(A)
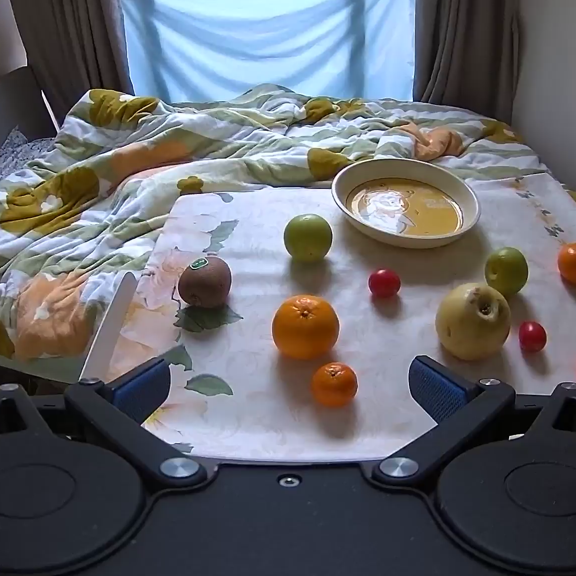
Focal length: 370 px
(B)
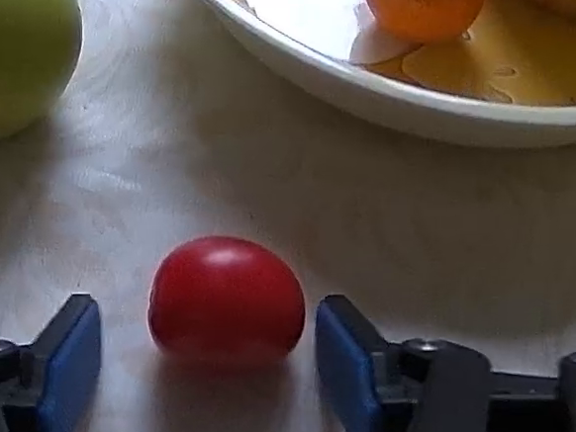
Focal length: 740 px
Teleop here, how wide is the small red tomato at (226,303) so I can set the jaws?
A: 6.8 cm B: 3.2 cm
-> B
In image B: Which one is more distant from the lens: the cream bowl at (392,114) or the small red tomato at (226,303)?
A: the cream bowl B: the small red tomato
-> A
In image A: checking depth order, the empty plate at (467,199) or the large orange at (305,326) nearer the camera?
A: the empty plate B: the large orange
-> B
